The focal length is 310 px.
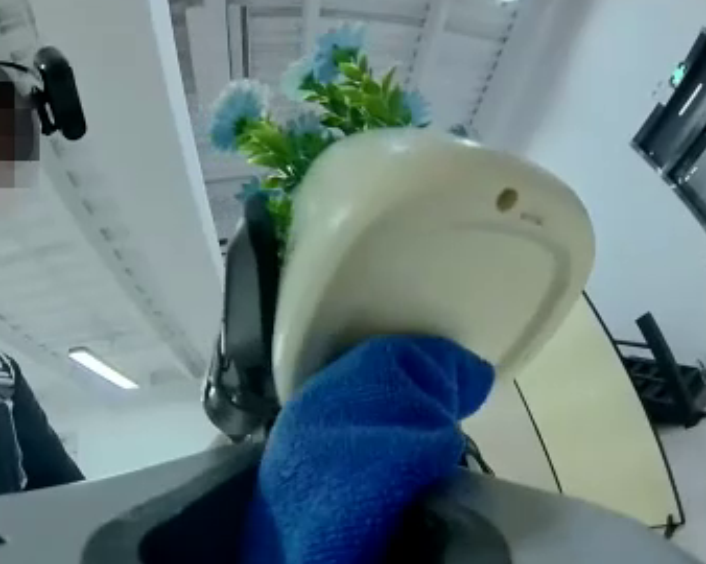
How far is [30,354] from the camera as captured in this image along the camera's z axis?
7.859 ft

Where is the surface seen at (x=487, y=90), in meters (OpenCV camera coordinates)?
(2.761, -3.766, 5.662)

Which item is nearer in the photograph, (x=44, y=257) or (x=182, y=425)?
(x=44, y=257)

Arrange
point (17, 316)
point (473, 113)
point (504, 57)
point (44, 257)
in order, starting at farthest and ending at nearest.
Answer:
1. point (473, 113)
2. point (504, 57)
3. point (17, 316)
4. point (44, 257)

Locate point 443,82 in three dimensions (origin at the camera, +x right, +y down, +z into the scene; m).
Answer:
(1.753, -3.642, 5.289)

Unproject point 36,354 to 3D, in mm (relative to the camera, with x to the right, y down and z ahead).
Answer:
(-3606, 822, 2489)

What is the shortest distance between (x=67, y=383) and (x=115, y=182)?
167.92 inches

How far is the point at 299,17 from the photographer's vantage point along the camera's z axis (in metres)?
3.672

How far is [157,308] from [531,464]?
3754mm

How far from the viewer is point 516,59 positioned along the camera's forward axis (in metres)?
4.839

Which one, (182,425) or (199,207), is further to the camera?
(182,425)

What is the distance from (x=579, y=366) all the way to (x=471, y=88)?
18.608ft

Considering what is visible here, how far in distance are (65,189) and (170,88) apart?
1029mm

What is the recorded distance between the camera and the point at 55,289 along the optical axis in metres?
1.998

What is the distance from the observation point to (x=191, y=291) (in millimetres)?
2099

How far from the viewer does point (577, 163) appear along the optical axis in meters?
4.563

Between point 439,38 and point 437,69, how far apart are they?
2.422 ft

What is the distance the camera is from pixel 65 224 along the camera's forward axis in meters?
1.489

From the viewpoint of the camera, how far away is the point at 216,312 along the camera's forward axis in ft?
7.996

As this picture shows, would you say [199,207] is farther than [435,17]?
No

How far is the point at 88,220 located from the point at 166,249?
66.3 cm

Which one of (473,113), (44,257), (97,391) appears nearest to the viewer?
(44,257)

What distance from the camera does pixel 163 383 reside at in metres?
3.873
